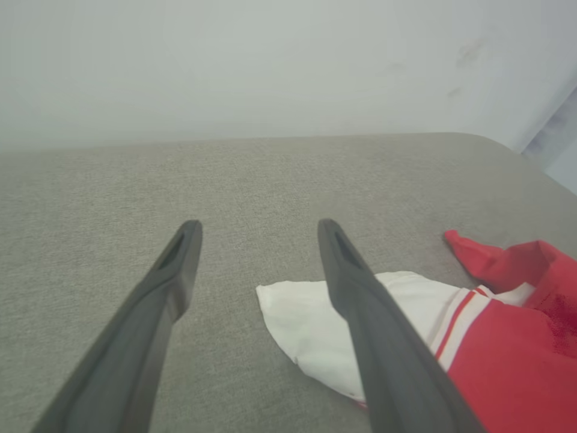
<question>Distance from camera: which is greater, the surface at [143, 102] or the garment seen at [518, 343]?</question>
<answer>I think the surface at [143, 102].</answer>
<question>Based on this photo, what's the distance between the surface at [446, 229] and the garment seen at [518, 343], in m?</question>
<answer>Looks like 0.165 m.</answer>
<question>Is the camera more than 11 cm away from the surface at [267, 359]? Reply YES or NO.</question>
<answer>YES</answer>
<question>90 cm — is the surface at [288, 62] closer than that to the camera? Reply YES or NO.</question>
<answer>YES</answer>
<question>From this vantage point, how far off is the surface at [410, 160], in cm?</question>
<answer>44.7 cm or so.</answer>
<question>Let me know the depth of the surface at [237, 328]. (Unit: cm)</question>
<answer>The camera is 21.3 cm from the surface at [237, 328].</answer>
